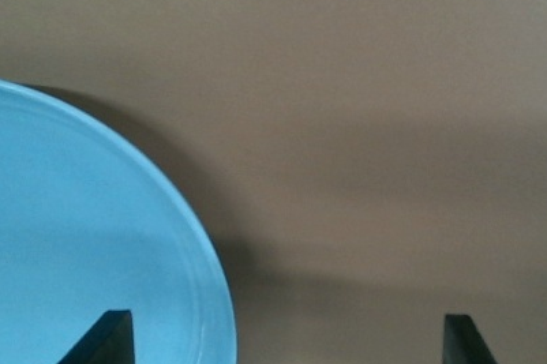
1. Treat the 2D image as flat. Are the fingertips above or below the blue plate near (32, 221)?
Below.
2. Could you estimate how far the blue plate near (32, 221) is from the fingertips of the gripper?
0.119 m.
